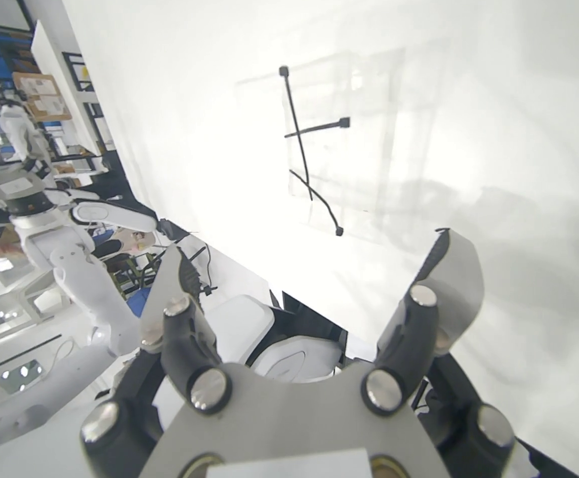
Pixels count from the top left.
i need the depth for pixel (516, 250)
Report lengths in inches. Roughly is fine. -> That's 4 inches.
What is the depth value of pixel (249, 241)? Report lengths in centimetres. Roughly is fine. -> 31 centimetres or so.
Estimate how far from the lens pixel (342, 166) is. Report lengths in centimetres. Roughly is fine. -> It's 17 centimetres away.
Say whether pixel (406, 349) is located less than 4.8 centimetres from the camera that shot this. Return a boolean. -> false
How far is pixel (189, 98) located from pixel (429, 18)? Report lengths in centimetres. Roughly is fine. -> Around 28 centimetres.
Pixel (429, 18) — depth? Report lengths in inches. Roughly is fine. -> Somewhere near 4 inches.
